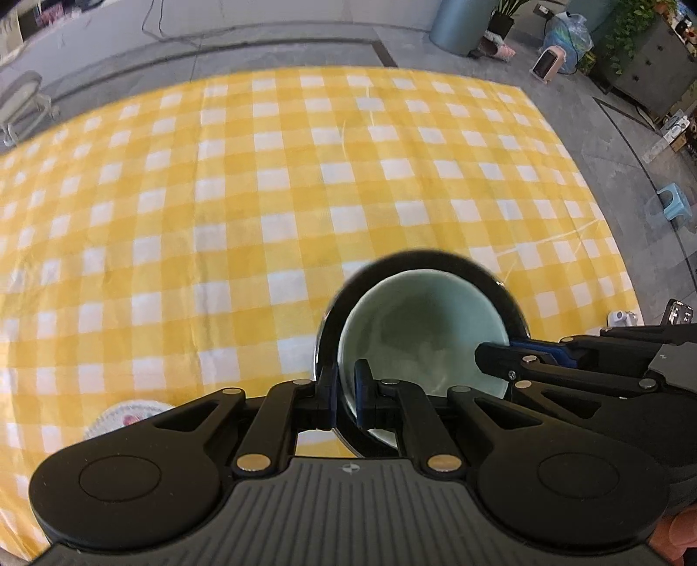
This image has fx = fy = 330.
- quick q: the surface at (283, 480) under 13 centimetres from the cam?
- Yes.
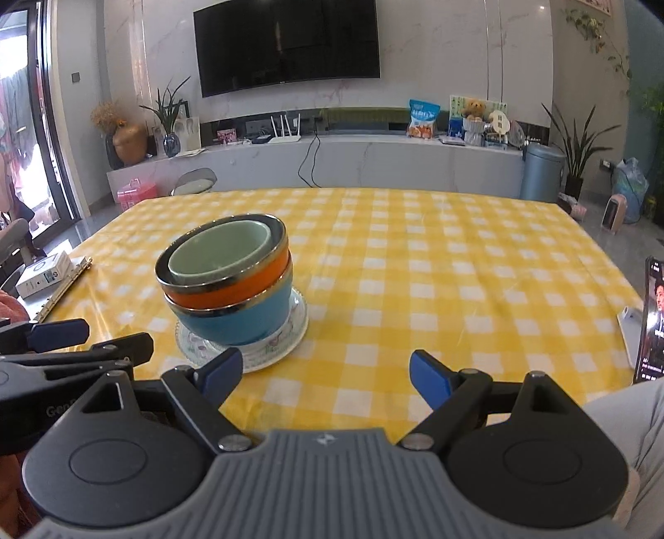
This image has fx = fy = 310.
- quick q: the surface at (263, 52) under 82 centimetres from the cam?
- No.
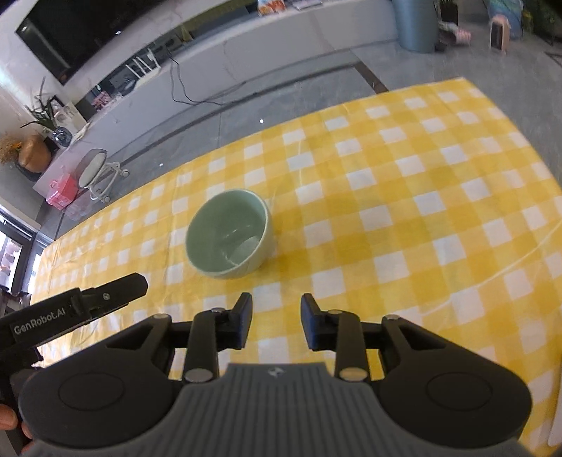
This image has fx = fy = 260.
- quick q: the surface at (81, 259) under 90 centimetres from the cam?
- Yes.
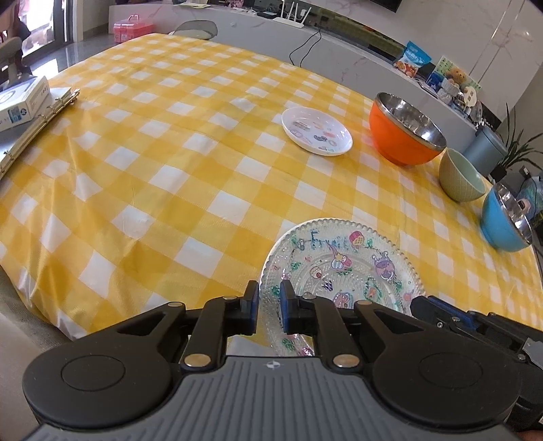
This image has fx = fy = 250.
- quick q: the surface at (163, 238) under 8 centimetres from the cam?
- No.
